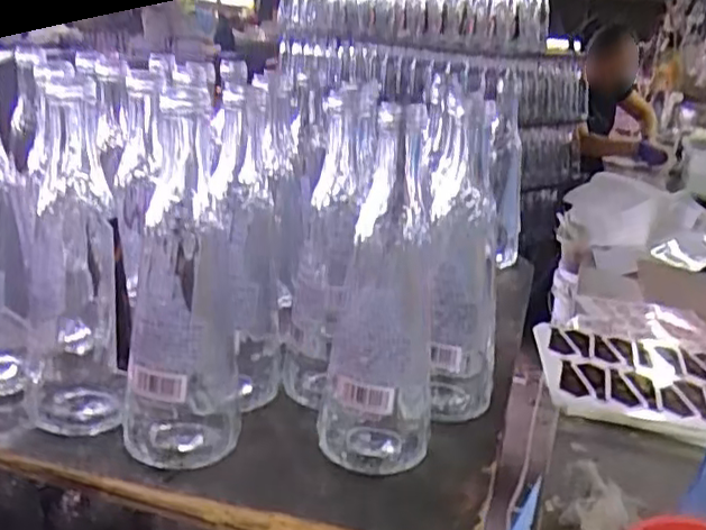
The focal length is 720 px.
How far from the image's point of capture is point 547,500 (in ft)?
2.354

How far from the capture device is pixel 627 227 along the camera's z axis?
261.4 cm

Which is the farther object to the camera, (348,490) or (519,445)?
(519,445)

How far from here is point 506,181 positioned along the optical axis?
3.288ft

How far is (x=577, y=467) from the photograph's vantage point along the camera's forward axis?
0.737 m

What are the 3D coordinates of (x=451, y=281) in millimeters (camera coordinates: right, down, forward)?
(62, 10, 456)

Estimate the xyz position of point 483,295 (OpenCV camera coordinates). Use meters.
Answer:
(0.086, 0.020, 0.478)

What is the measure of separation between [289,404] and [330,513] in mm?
119

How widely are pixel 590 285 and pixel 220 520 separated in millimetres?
1340

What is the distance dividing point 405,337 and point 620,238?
241.6cm

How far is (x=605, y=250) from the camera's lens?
2.396 meters

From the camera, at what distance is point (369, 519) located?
392 millimetres

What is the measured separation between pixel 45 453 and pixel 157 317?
4.65 inches

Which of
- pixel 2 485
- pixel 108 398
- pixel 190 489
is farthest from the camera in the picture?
pixel 2 485

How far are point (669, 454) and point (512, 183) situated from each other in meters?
0.396

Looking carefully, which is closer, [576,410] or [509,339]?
[509,339]

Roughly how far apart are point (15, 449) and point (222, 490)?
12.9 cm

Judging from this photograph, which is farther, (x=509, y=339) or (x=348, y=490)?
(x=509, y=339)

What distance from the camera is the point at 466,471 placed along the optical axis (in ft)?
1.439

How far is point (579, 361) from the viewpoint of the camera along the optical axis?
1.026 meters

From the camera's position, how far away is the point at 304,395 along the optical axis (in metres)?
0.498

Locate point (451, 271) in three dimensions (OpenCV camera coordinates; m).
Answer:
(0.062, 0.004, 0.451)

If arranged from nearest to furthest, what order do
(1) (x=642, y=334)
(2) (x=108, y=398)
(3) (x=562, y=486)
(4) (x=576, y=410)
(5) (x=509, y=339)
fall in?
(2) (x=108, y=398) → (5) (x=509, y=339) → (3) (x=562, y=486) → (4) (x=576, y=410) → (1) (x=642, y=334)
